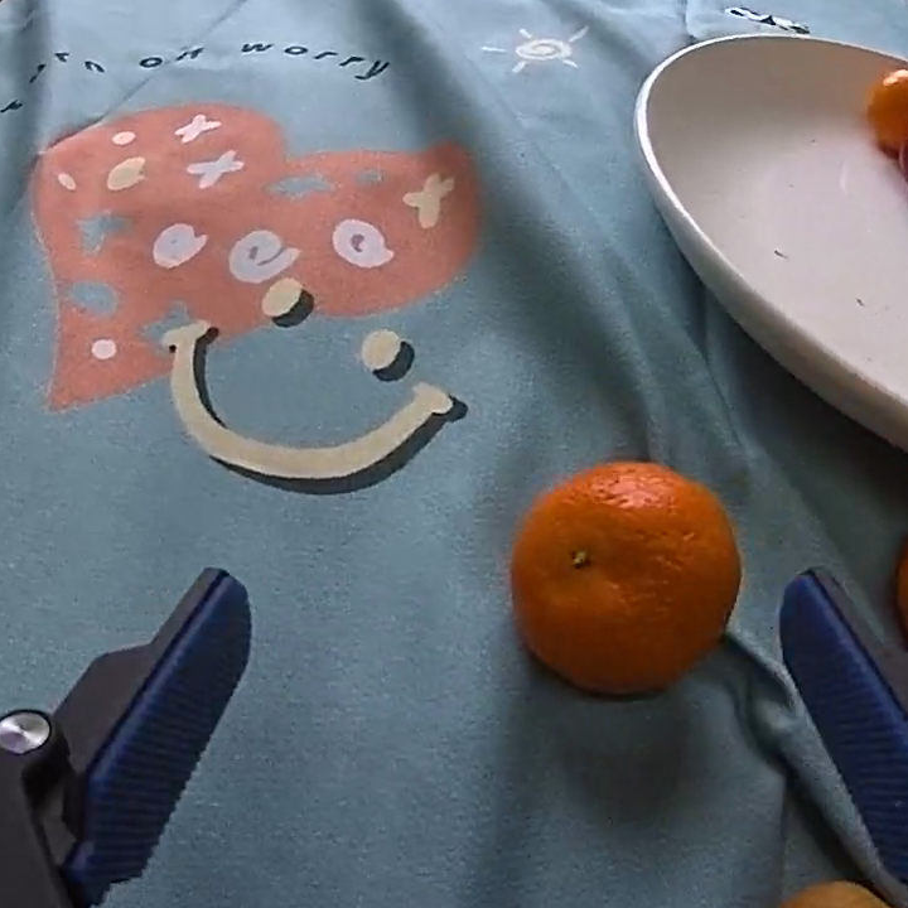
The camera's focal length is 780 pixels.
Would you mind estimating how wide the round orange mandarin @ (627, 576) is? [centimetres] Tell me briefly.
Just about 4 centimetres.
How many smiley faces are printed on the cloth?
There is one smiley face printed on the cloth.
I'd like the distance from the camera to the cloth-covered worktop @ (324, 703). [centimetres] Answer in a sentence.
It's roughly 14 centimetres from the lens.
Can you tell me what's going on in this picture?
An open gripper with blue pads is reaching toward an orange citrus fruit on a blue-grey printed cloth, with a white dish at the right.
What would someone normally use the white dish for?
Holding or serving food.
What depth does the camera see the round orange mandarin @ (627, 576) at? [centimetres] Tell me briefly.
About 13 centimetres from the camera.
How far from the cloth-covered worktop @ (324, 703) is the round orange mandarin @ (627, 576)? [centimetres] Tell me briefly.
About 6 centimetres.
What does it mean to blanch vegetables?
Boil them briefly, then cool them quickly.
